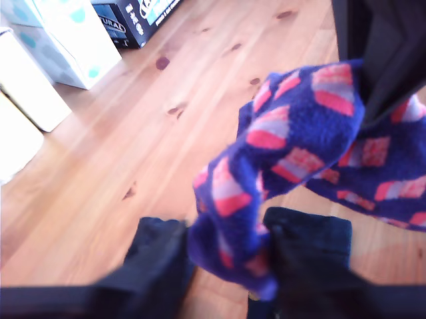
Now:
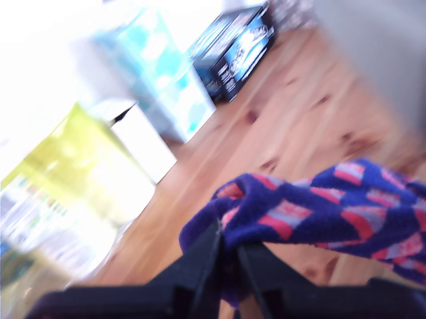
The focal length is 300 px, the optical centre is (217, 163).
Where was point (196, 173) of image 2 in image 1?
[95, 121]
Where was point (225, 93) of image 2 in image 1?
[133, 39]
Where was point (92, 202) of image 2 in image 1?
out of view
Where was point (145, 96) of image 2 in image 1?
[30, 27]
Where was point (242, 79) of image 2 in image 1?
[155, 24]
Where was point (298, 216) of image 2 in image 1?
moved
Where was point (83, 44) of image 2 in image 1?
out of view
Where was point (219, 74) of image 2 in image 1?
[123, 15]
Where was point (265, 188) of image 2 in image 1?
moved
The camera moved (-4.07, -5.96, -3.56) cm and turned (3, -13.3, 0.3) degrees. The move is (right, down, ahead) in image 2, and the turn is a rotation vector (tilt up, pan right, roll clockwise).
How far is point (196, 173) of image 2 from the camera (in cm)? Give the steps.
Match in image 1: (95, 121)
Lens distortion: small
Without the rotation = (95, 121) rotated by (-3, 13.3, -0.3) degrees = (171, 140)
Disparity in y = 140 - 173 = -33 px
Pixels from centre = 140 - 163 = -23 px
Depth = (focal length * move down - pixels from centre * move ahead) / disparity = (300 * (-5.96) - (-23) * (-3.56)) / (-33) = (-1788 - 81.88) / (-33) = -1869.88 / (-33) = 56.7 cm
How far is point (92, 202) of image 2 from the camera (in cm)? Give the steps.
Match in image 1: out of view, so can't triangulate
Depth by eye ≈ 50.0 cm
